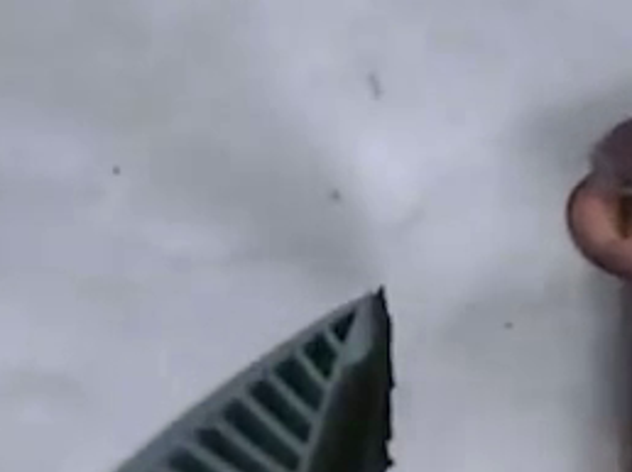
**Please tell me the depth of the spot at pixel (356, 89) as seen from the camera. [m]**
about 0.127 metres

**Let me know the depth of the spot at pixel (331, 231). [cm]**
about 13.7 centimetres

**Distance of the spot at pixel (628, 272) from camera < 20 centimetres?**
yep

